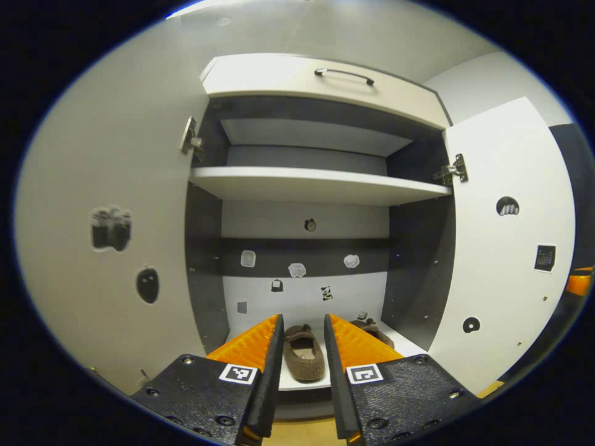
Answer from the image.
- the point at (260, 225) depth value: 51.0 centimetres
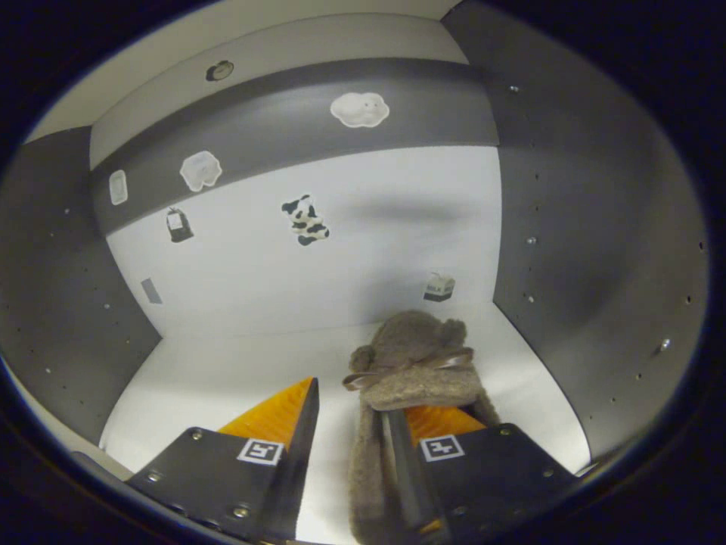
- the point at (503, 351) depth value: 21.1 centimetres
